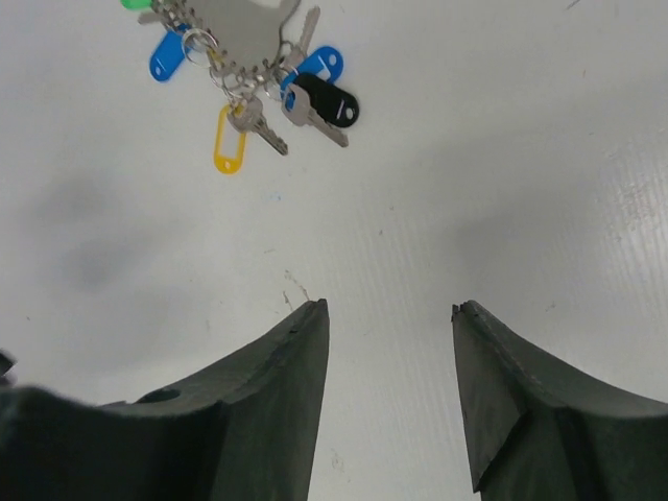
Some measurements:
### Would pushing the blue tag at (167,57) toward the metal key at (303,115) send it rightward in this image?
yes

### Imagine a barrier running down the right edge of the frame. Which would be nearer to it sideways, the blue tag at (167,57) or the metal key at (303,115)?
the metal key

### Cropping in from just one edge, from which edge, top or bottom, would the yellow tag at (229,164) survive longer than the blue tag at (167,57)?
top

### The yellow tag at (229,164) lands on which side, left or right, if the image is flipped top-to-bottom?
left

